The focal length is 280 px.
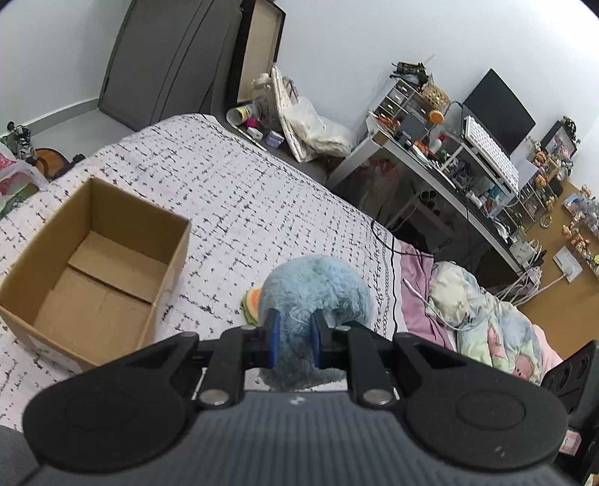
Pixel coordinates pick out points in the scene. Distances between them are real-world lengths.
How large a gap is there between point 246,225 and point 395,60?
3.100 feet

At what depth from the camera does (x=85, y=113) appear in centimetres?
110.6

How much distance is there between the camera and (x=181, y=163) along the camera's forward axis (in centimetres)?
52.2

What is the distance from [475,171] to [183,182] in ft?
3.774

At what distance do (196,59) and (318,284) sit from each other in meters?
1.335

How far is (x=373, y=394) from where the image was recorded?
60mm

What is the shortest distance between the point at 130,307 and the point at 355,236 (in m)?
0.513

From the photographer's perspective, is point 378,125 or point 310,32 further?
point 310,32

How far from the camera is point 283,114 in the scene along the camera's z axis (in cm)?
83.4

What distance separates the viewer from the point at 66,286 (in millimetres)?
255

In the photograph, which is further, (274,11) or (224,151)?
(274,11)

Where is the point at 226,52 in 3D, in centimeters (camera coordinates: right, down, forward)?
(-21.5, -60.9, 68.3)

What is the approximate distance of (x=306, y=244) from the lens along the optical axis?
0.555m

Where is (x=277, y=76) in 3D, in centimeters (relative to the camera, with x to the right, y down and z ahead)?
(-6.5, -58.2, 80.8)

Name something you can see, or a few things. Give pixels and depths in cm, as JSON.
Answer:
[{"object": "plush toy", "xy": [318, 288], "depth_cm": 15.9}, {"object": "cluttered desk", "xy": [449, 165], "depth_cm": 89.8}, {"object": "crumpled blanket", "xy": [483, 318], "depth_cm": 63.4}]

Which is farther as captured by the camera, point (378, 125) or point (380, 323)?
point (378, 125)

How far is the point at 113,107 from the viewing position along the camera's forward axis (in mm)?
1199

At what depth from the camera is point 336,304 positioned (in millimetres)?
157
